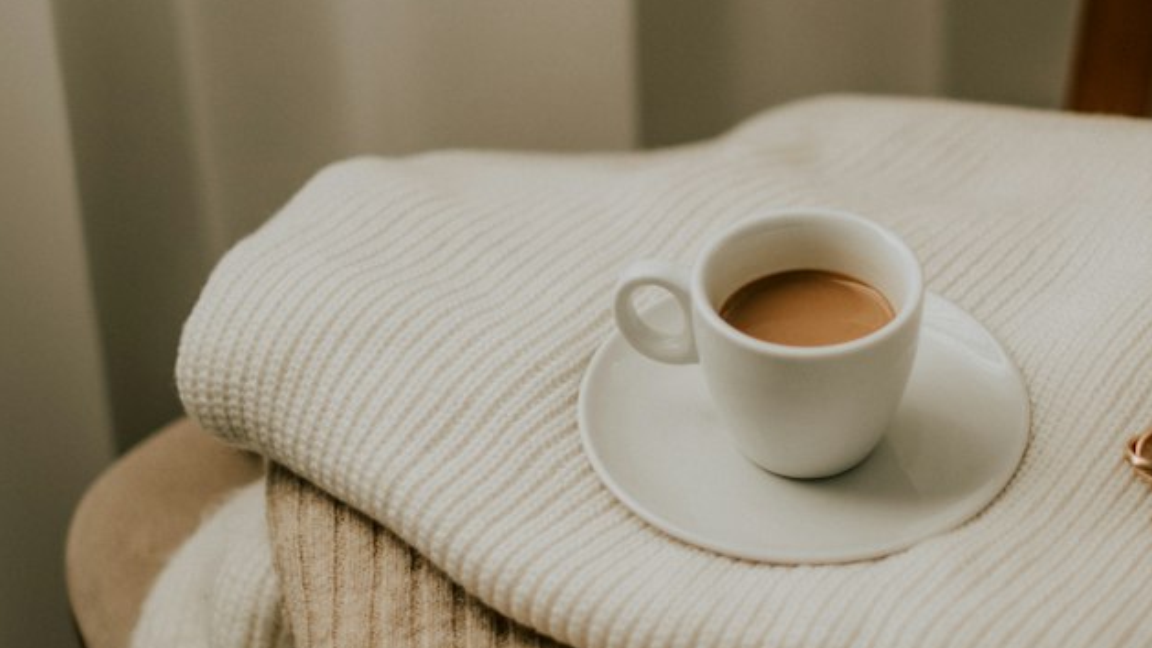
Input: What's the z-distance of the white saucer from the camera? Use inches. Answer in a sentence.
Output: The distance from the camera to the white saucer comes out to 36.0 in.
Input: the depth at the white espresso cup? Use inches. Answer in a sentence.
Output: In this image, the depth of the white espresso cup is roughly 34.9 in.
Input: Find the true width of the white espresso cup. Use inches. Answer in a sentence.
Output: Edge to edge, the white espresso cup spans 3.4 in.
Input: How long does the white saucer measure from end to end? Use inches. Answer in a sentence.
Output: At full length, the white saucer measures close to 5.0 in.
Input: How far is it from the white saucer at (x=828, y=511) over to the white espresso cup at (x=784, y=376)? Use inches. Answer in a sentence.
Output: The segment joining the white saucer at (x=828, y=511) and the white espresso cup at (x=784, y=376) has a length of 2.0 in.
